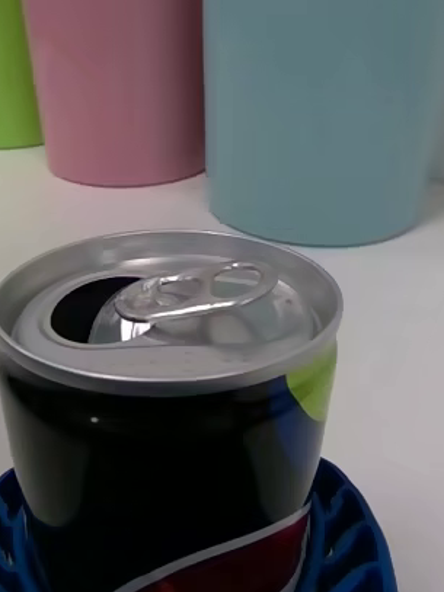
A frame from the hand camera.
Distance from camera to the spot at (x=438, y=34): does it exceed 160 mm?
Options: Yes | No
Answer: Yes
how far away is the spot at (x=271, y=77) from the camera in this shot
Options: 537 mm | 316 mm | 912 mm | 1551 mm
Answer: 316 mm
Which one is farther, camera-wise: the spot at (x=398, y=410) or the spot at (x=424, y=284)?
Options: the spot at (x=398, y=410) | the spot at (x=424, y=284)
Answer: the spot at (x=424, y=284)
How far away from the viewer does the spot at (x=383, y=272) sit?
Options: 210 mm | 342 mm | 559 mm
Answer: 342 mm
